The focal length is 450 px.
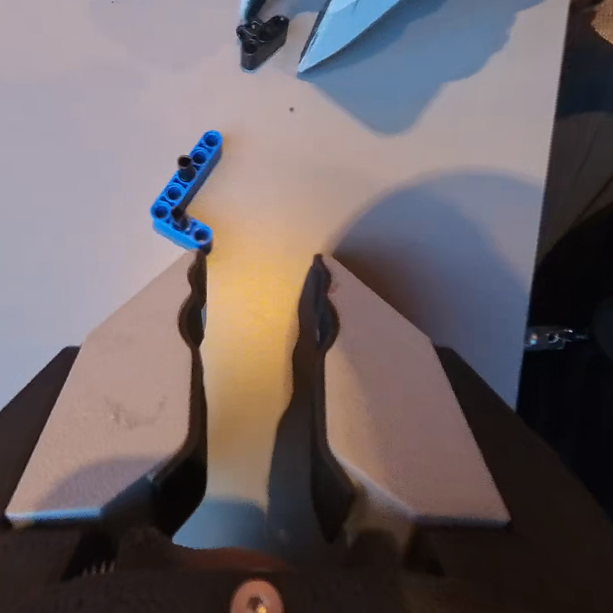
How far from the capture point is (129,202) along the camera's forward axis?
152 mm

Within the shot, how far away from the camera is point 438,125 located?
0.590 feet

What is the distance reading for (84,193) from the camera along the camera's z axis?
0.149 meters

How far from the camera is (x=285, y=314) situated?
0.153m

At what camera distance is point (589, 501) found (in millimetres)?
70

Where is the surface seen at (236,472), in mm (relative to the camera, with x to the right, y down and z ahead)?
(-23, 52, 139)

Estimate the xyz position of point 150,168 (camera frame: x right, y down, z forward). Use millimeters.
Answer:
(-58, -50, 156)

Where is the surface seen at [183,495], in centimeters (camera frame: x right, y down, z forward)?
(-2.1, 3.1, 7.2)

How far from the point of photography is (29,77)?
0.508 feet

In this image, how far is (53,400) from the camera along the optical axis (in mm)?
77

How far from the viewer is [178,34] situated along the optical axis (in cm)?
16.9

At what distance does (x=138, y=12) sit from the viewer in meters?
0.168
